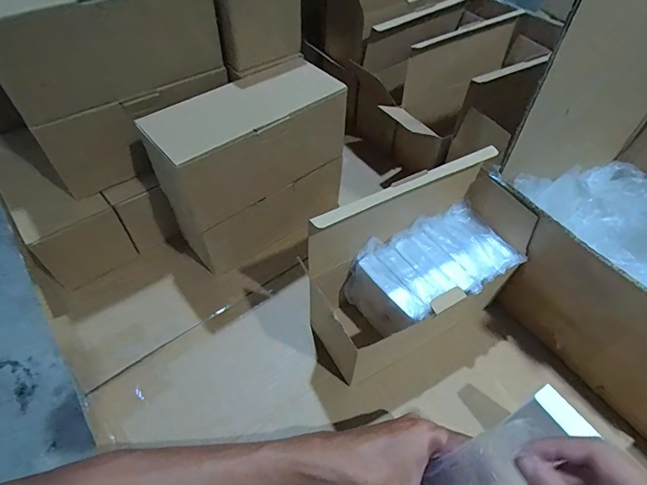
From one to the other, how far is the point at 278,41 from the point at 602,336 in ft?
1.624

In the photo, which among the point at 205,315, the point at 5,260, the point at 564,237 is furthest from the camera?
the point at 5,260

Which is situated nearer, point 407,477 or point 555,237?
point 407,477

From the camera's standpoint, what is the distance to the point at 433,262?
0.423 meters

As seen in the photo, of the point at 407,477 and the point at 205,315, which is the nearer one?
the point at 407,477

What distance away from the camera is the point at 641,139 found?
0.545 meters

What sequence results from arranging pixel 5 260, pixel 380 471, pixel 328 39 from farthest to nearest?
1. pixel 5 260
2. pixel 328 39
3. pixel 380 471

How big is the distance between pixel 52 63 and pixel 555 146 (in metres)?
0.517

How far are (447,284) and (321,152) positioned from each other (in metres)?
0.215

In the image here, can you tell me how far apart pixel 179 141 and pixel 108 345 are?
244 mm

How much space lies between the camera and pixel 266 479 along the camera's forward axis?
0.322 m

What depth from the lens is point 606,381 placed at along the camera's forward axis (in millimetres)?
397

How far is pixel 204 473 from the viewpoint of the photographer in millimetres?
320

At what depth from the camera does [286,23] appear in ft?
1.594

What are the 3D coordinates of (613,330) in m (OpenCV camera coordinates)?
(0.273, 0.083, 0.370)

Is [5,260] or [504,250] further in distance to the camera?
[5,260]

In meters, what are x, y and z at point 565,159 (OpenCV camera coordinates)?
(0.301, -0.103, 0.491)

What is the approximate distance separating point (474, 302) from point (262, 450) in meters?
0.301

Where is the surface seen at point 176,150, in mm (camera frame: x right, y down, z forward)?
(-167, -105, 448)

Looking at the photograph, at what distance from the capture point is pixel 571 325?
41.6 centimetres

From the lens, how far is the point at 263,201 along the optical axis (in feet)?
1.549

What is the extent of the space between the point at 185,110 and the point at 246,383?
301 mm

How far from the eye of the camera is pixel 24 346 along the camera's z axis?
1.189 meters
